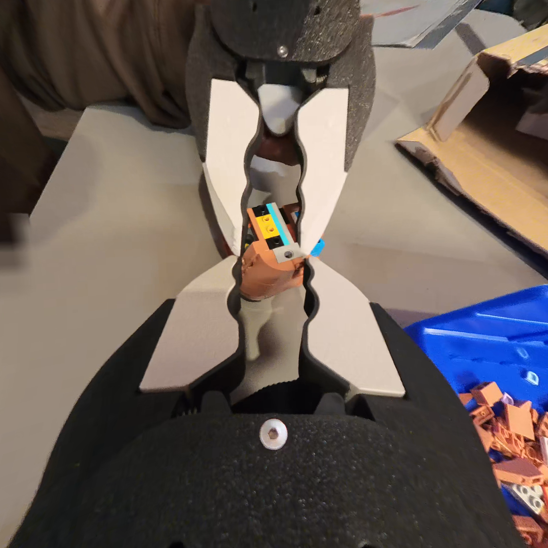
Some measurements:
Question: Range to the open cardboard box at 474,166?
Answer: Roughly 0.276 m

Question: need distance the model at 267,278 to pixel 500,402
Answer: Roughly 0.190 m

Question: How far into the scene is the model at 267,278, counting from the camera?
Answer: Roughly 0.140 m

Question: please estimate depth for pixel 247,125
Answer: Roughly 0.122 m

